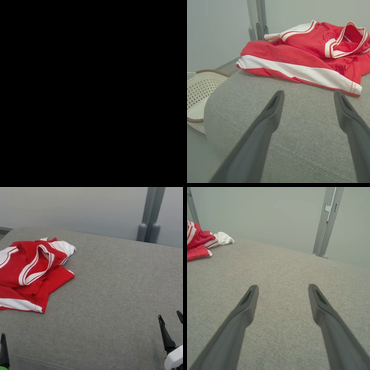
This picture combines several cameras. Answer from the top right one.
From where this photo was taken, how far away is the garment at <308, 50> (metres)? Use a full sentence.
The garment at <308, 50> has a depth from the camera of 0.261 metres.
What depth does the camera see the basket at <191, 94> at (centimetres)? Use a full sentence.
The camera sees the basket at <191, 94> at a depth of 60.1 centimetres.
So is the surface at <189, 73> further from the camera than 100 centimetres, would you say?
no
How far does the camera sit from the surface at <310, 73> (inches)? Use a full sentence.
Seen from the camera, the surface at <310, 73> lies at a depth of 9.2 inches.
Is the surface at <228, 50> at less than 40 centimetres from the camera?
no
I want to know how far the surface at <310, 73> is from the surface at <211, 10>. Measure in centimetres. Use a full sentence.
Taking depth into account, the surface at <310, 73> and the surface at <211, 10> are 67.4 centimetres apart.
